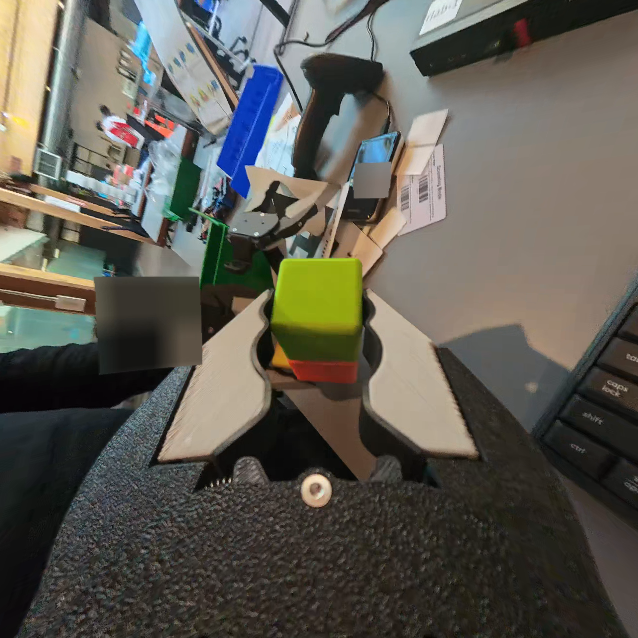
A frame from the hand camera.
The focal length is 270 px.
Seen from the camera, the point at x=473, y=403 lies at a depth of 0.074 m.
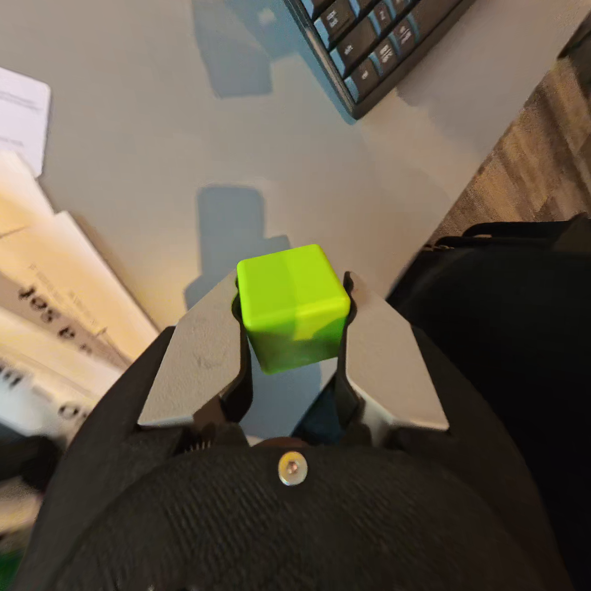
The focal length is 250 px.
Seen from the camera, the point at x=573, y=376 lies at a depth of 0.164 m.
